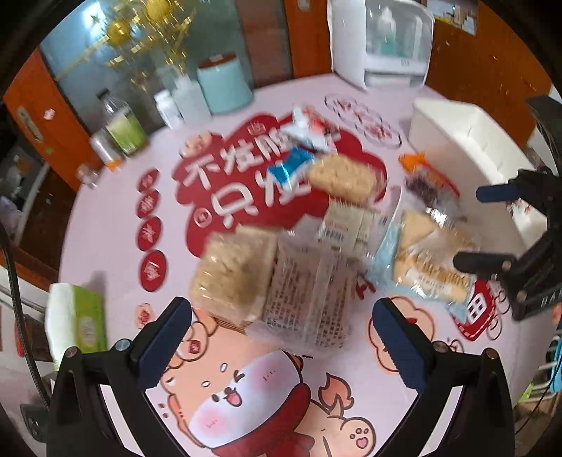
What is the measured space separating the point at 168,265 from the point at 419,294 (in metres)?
0.317

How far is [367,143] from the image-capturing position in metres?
0.330

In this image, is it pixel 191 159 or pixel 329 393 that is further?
pixel 191 159

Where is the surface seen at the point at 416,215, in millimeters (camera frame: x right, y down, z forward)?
(166, -27, 224)

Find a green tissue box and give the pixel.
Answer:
(77, 316)

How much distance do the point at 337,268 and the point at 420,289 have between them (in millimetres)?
104

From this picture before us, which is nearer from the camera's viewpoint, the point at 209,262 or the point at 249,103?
the point at 209,262

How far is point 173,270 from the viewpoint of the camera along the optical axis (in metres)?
0.262

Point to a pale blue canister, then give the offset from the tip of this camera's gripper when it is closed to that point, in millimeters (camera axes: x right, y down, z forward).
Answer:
(225,84), offset (-114, -359, 233)

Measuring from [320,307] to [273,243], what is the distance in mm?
96

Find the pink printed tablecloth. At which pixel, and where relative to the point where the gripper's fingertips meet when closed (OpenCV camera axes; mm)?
(105, 218), offset (-353, -75, 204)

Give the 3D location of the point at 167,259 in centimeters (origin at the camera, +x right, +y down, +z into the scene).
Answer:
(-15.5, 2.9, 27.1)

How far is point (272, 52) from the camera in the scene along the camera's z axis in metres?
0.429

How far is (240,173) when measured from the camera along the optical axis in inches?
12.88

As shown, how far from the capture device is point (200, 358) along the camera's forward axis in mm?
207

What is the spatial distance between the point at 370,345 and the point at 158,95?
601 millimetres

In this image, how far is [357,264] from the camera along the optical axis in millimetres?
214

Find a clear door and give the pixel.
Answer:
(383, 39)

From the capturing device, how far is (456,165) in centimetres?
21.9

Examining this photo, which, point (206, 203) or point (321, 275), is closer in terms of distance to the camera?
point (321, 275)

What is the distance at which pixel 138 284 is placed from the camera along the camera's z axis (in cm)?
25.8

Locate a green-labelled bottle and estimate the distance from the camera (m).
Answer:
(123, 127), 0.336 m
